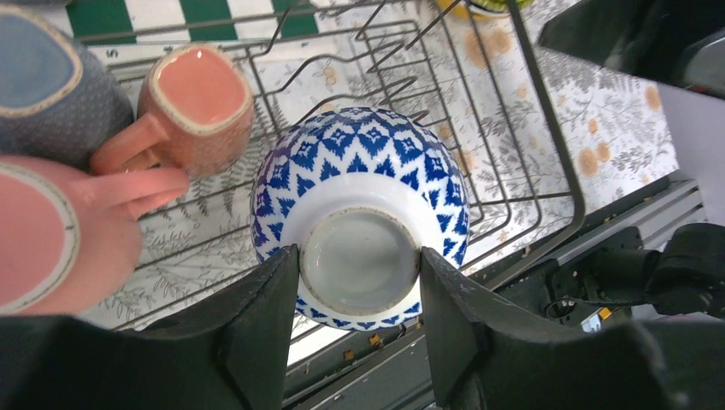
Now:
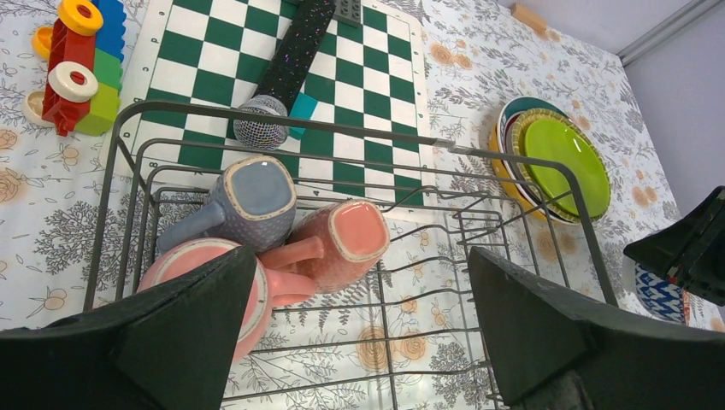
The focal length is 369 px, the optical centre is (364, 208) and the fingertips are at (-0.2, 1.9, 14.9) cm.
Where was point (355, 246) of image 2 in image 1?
[203, 114]
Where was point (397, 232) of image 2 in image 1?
[293, 76]
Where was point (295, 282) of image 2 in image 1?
[135, 182]
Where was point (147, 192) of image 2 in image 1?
out of view
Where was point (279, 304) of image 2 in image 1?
[145, 208]
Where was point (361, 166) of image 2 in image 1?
out of view
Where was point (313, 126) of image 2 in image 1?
out of view
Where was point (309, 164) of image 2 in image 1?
[146, 6]
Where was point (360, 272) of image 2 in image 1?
[239, 140]
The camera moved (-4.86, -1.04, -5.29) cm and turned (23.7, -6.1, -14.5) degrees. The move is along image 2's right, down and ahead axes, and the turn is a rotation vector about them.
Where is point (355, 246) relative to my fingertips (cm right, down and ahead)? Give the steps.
Match in image 1: (203, 114)
Lens distortion: small
Without the rotation = (203, 114) rotated by (-23.7, 6.1, 14.5) degrees = (260, 238)
Parallax in x = 260 - 355 = -95 px
Pixels from centre = 260 - 364 = -104 px
Depth = (focal length * move right - pixels from centre * move ahead) / parallax = (369 * (-4.86) - (-104) * (-5.29)) / (-95) = (-1793.34 - 550.16) / (-95) = -2343.5 / (-95) = 24.7 cm
Right of the camera = (x - centre x) * depth / focal length = (355 - 364) * 24.7 / 369 = -0.6 cm
Down from the camera = (y - centre y) * depth / focal length = (246 - 208) * 24.7 / 369 = 2.5 cm
From the fingertips = (right, down, depth) - fingertips = (-0.6, 2.5, 24.7) - (-0.2, 1.9, 14.9) = (-0.4, 0.6, 9.8) cm
Between the fingers? no
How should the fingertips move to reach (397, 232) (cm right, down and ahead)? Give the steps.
Match in image 1: (293, 76)
Lens distortion: small
Without the rotation = (293, 76) rotated by (-23.7, 6.1, 14.5) degrees = (350, 225)
Parallax in x = 350 - 397 = -47 px
Pixels from centre = 350 - 364 = -14 px
Depth = (focal length * move right - pixels from centre * move ahead) / parallax = (369 * (-4.86) - (-14) * (-5.29)) / (-47) = (-1793.34 - 74.06) / (-47) = -1867.4 / (-47) = 39.7 cm
Right of the camera = (x - centre x) * depth / focal length = (397 - 364) * 39.7 / 369 = 3.6 cm
Down from the camera = (y - centre y) * depth / focal length = (232 - 208) * 39.7 / 369 = 2.6 cm
From the fingertips = (right, down, depth) - fingertips = (3.6, 2.6, 39.7) - (-0.2, 1.9, 14.9) = (3.8, 0.7, 24.8) cm
Between the fingers? no
